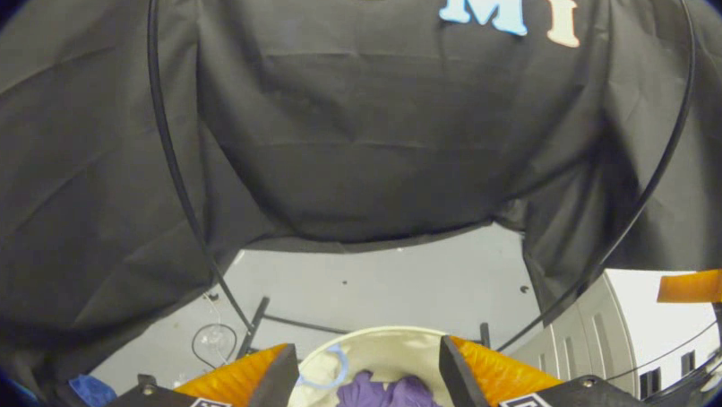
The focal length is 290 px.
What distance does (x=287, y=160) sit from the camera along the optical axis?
108.9 cm

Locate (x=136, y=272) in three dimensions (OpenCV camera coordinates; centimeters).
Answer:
(-89.9, 31.6, 85.4)

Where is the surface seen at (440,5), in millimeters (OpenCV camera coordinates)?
(276, -778, 738)

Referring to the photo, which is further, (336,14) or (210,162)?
(210,162)

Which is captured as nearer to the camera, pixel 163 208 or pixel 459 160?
pixel 163 208

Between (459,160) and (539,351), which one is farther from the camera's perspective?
(459,160)

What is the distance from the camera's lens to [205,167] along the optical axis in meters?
1.047

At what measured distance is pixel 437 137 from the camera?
1.033 meters

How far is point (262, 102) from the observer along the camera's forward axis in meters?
0.946

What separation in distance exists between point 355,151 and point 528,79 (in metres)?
0.773

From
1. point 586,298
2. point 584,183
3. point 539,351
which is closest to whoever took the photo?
point 586,298

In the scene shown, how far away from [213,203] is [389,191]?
0.765 meters

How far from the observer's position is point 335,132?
102.0 cm

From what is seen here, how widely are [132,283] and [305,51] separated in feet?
3.990

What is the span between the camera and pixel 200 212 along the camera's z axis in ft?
3.483

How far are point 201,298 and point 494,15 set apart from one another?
1.826m

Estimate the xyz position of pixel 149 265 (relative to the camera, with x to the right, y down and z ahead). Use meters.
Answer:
(-0.856, 0.286, 0.900)

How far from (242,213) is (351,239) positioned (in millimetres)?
535

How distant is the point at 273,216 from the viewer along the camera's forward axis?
4.276 ft

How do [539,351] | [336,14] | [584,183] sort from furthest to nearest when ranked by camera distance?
[584,183] > [336,14] > [539,351]

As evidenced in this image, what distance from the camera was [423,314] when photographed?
99.2cm

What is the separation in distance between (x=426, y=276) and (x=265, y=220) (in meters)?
0.799

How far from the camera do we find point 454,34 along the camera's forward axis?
31.36 inches
